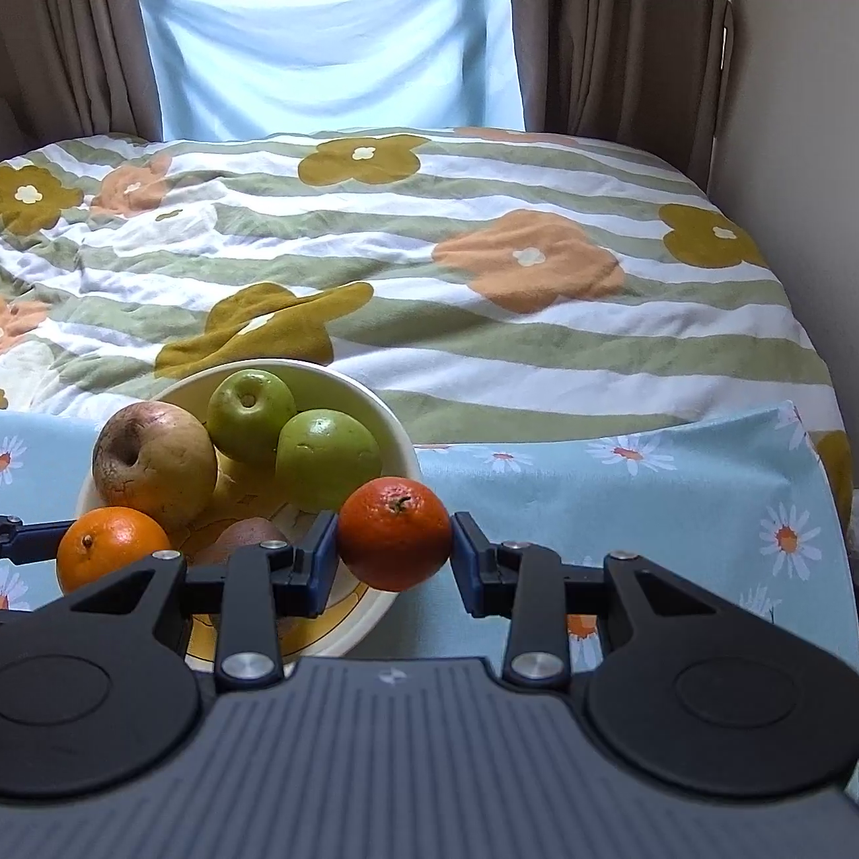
Prompt: Distance of the large orange seen at (104,541) from the lens? Measure in cm. No need to be exact. Just the number.
Response: 18

Prompt: Planning a pinch grasp on the small red fruit seen at (393,526): how wide is it? Measure in cm. No need to be exact. Just the number.
Response: 3

